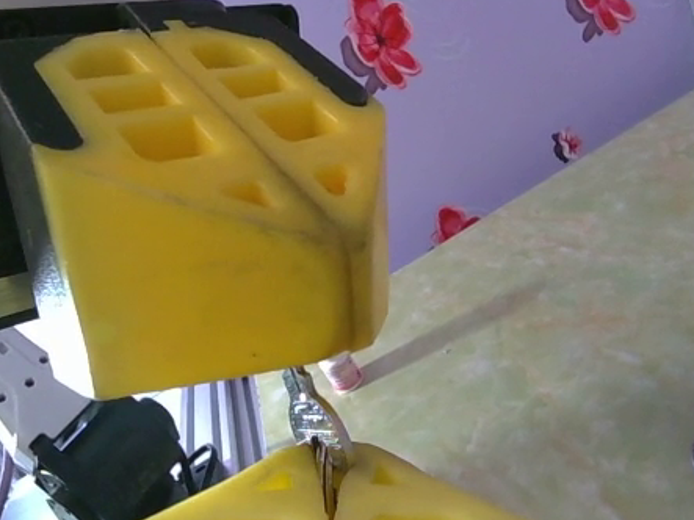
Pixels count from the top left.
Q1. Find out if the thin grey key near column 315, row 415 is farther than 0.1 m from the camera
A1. no

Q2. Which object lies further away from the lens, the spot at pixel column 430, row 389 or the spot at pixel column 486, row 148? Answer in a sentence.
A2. Between the spot at pixel column 430, row 389 and the spot at pixel column 486, row 148, the more distant from the lens is the spot at pixel column 486, row 148.

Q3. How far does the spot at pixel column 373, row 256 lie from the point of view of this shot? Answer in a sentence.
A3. The distance between the camera and the spot at pixel column 373, row 256 comes out to 0.069 m.

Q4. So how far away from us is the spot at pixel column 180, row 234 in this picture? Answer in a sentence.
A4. The scene depth at the spot at pixel column 180, row 234 is 0.066 m.

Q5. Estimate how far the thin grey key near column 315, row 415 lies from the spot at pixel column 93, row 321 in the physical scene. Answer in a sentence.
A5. As the crow flies, the spot at pixel column 93, row 321 to the thin grey key near column 315, row 415 is 0.033 m.

